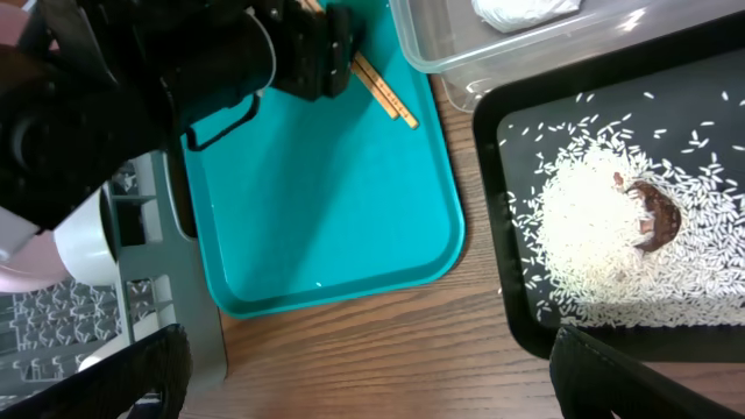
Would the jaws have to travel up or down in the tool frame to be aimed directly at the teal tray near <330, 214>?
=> Down.
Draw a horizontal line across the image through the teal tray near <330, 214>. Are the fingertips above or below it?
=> Below.
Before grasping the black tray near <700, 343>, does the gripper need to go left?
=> No.
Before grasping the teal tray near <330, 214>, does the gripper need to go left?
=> Yes.
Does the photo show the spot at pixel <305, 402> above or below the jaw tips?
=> Below.
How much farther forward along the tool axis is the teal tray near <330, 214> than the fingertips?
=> About 10.3 inches.
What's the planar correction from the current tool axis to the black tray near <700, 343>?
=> Right 8.1 inches; down 4.0 inches.
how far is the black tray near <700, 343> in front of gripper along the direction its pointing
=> About 4.2 inches.
